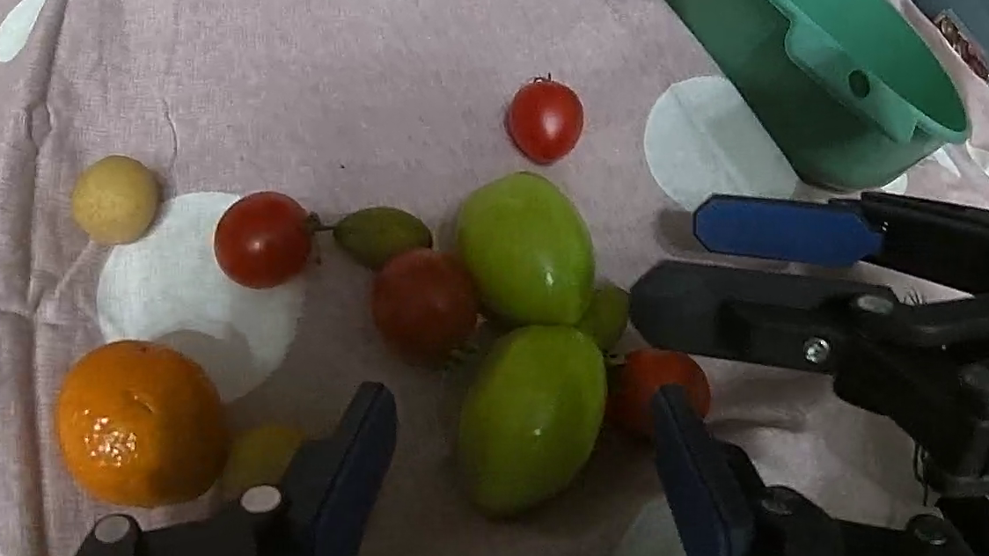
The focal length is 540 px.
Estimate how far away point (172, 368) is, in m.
0.10
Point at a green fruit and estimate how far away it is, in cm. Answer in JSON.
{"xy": [531, 415], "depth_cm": 12.0}
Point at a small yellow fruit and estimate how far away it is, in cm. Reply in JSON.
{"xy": [115, 193], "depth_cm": 12.3}
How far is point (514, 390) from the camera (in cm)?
12.3
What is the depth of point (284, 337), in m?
0.14
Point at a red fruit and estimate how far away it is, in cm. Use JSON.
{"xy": [545, 110], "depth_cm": 19.2}
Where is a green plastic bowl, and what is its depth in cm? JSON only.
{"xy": [838, 78], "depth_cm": 18.1}
